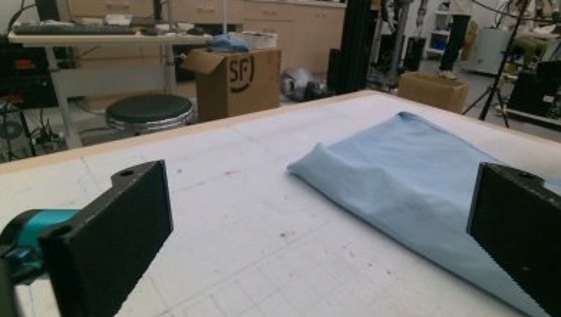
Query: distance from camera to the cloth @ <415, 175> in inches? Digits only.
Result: 14.2
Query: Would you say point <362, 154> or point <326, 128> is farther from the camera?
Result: point <326, 128>
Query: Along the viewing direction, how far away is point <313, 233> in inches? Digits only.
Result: 10.7
